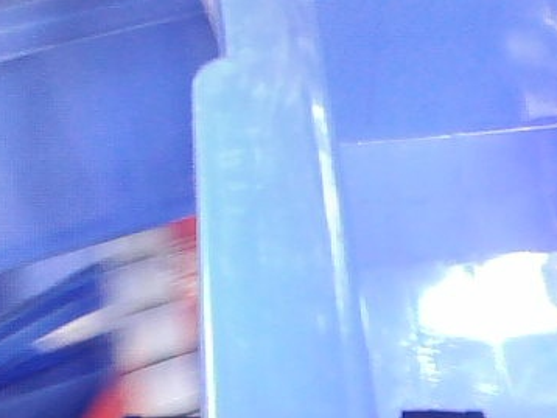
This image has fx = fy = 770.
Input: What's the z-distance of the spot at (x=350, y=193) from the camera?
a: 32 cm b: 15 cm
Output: a
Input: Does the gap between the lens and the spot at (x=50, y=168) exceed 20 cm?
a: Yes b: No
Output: a
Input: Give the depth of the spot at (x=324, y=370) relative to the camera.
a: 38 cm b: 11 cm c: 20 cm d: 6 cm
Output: b
